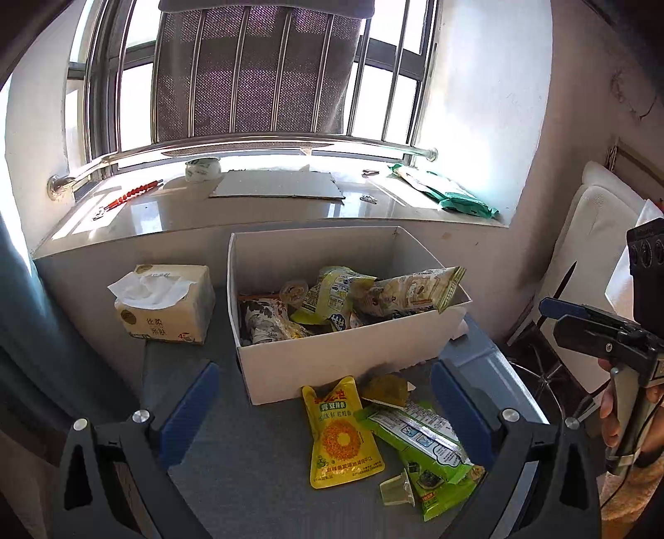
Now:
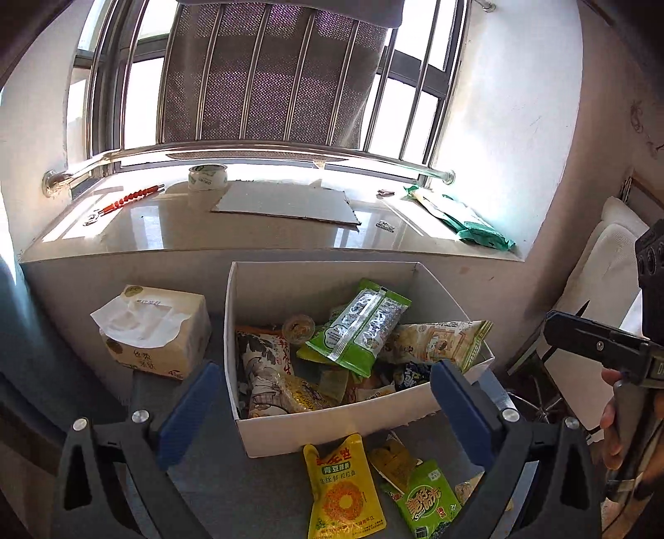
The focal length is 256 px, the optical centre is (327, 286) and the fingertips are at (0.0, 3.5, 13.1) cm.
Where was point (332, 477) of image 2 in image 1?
[330, 414]
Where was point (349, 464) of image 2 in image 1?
[344, 404]
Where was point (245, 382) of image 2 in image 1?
[247, 339]
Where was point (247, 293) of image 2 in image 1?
[246, 261]
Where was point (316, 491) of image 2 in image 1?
[316, 432]
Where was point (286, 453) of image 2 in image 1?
[286, 399]
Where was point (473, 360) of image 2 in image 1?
[449, 300]
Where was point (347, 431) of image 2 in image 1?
[341, 372]
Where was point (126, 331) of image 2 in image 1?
[140, 299]
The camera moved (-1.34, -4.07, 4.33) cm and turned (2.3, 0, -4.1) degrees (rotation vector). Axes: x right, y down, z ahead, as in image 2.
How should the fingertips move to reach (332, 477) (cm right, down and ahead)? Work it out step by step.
In image 1: (330, 414)
Lens distortion: too large to triangulate
Depth by eye ≈ 20.1 cm
Right of the camera ≈ 0.5 cm
Down from the camera ≈ 18.8 cm
Offset = (right, down, depth) - fingertips = (0.5, 18.8, 20.1) - (0.0, 3.5, 13.1) = (0.5, 15.3, 7.0) cm
Would the fingertips close on that exact spot? no
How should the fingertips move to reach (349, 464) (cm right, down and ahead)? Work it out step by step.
In image 1: (344, 404)
Lens distortion: too large to triangulate
Depth by eye ≈ 22.2 cm
Right of the camera ≈ 2.3 cm
Down from the camera ≈ 18.9 cm
Offset = (right, down, depth) - fingertips = (2.3, 18.9, 22.2) - (0.0, 3.5, 13.1) = (2.3, 15.4, 9.1) cm
Would the fingertips close on that exact spot? no
